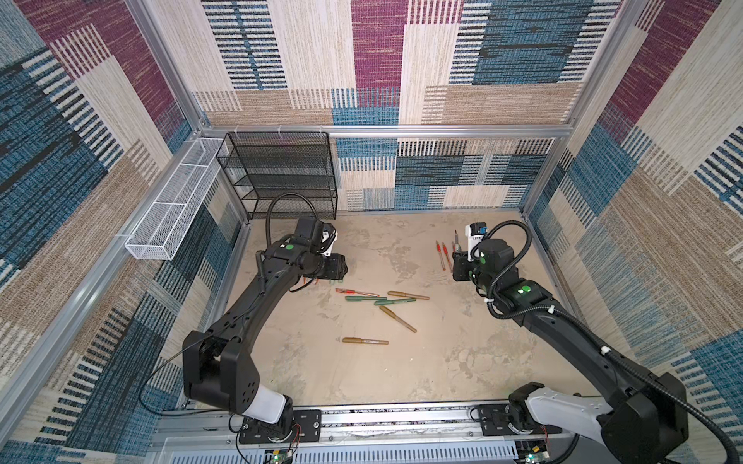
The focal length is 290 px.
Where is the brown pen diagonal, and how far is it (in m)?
(394, 316), 0.928 m
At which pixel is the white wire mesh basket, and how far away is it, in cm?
(155, 236), 71.0 cm
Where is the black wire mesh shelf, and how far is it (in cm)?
(275, 174), 111.7 cm
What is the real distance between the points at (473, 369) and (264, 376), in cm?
59.5
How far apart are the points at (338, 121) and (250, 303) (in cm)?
68.5
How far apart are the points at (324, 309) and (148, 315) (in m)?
0.463
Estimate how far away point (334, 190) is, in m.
1.124
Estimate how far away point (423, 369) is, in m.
0.840
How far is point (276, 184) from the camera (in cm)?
116.2
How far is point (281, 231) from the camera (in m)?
1.174
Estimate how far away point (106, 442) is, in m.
0.618
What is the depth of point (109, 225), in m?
0.634
